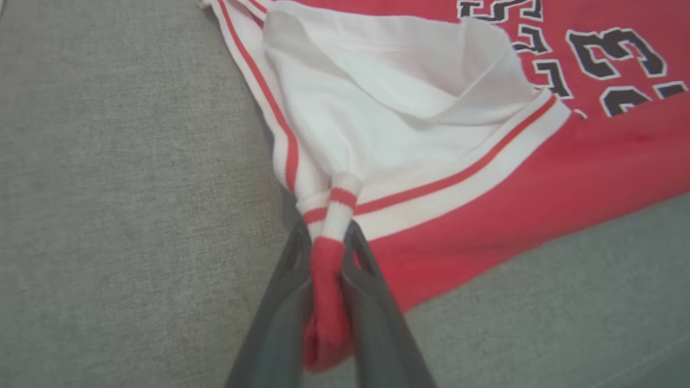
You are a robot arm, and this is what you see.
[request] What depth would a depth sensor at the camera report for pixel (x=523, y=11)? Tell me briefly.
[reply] It's roughly 0.206 m from the lens.
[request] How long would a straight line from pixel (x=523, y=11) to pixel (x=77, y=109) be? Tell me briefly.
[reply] Roughly 0.252 m in a straight line.
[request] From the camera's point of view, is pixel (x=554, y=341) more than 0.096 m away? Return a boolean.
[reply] True
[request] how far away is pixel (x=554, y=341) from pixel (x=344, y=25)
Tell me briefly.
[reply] Roughly 0.175 m in a straight line.
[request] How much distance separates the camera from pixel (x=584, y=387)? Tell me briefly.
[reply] 0.130 m, roughly.
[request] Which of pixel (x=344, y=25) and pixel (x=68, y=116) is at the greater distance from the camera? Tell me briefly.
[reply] That would be pixel (x=344, y=25).
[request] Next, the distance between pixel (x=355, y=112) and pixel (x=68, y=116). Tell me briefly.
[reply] I get 0.119 m.
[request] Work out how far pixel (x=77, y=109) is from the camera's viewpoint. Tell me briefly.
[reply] I'd say 0.127 m.
